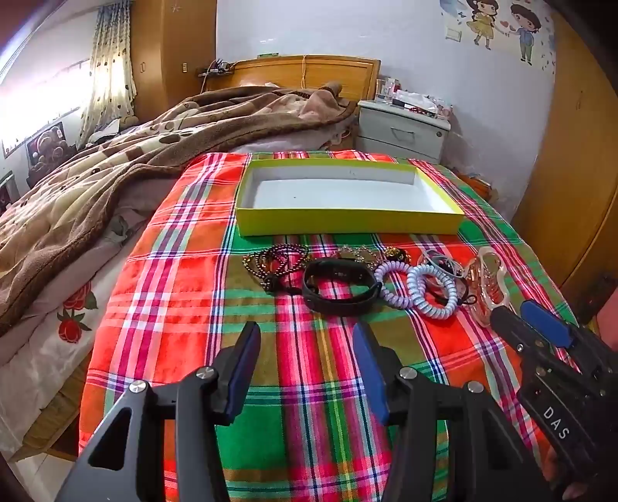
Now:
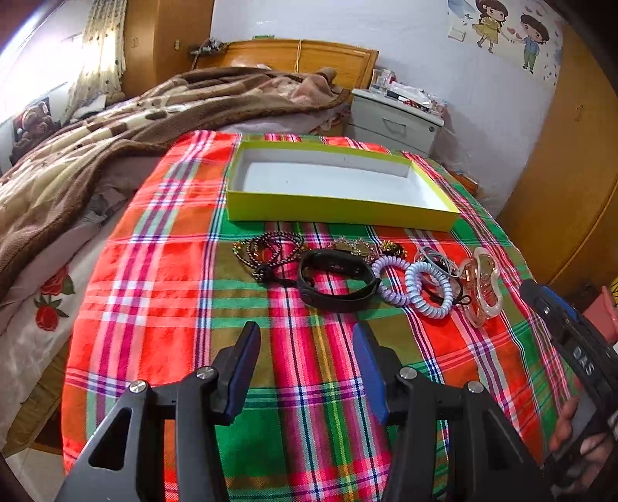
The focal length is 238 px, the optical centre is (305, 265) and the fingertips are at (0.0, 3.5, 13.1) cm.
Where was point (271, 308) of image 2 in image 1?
[278, 314]
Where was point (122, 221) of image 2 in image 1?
[141, 240]
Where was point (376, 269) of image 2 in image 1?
[379, 274]
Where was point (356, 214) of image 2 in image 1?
[362, 224]
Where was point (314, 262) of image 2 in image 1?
[319, 271]
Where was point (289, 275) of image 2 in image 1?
[295, 284]
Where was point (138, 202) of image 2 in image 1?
[156, 222]
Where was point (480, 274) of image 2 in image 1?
[486, 273]
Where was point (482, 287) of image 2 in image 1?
[489, 286]
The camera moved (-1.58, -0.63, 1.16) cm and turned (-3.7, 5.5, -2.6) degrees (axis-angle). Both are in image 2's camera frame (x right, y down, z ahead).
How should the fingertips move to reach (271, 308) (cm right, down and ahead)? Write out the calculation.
Match in image 1: (278, 314)
Lens distortion: small
With the camera's turn undone = (278, 314) rotated by (3.7, -5.5, 2.6) degrees = (253, 297)
Disparity in x = 253 - 271 = -18 px
Pixels from centre = 253 - 305 = -52 px
Depth = (focal length * move right - pixels from centre * move ahead) / disparity = (238 * (-1.58) - (-52) * 1.16) / (-18) = (-376.04 - (-60.32)) / (-18) = -315.72 / (-18) = 17.5 cm
Right of the camera = (x - centre x) * depth / focal length = (271 - 305) * 17.5 / 238 = -2.5 cm
Down from the camera = (y - centre y) * depth / focal length = (308 - 265) * 17.5 / 238 = 3.2 cm
From the fingertips = (right, down, depth) - fingertips = (-2.5, 3.2, 17.5) - (0.0, 3.5, 13.1) = (-2.5, -0.3, 4.4) cm
Between the fingers? no
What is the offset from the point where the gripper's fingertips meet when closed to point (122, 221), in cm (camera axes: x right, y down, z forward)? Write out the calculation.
Match in image 1: (141, 240)
Lens distortion: too large to triangulate
Depth ≈ 20.4 cm
Right of the camera ≈ -20.4 cm
Down from the camera ≈ -4.9 cm
From the fingertips = (right, down, depth) - fingertips = (-20.4, -4.9, 20.4) - (0.0, 3.5, 13.1) = (-20.4, -8.4, 7.3) cm
Between the fingers? no
